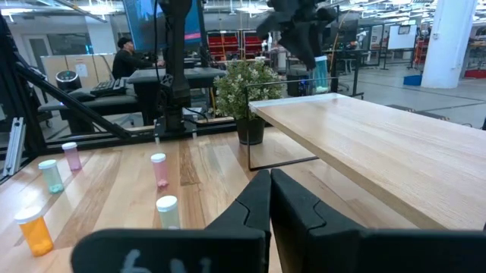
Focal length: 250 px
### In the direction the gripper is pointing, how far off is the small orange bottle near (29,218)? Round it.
Approx. 16 centimetres.

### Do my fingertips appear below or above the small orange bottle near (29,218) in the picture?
Above.

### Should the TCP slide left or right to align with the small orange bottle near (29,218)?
Left.

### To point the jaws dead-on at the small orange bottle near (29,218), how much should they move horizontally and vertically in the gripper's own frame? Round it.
Left by 29 centimetres, down by 15 centimetres.

